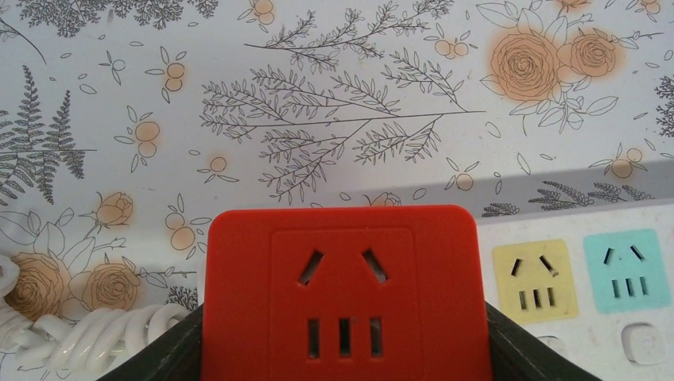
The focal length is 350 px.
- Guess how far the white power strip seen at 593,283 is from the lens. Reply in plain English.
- Its depth is about 5.9 in.
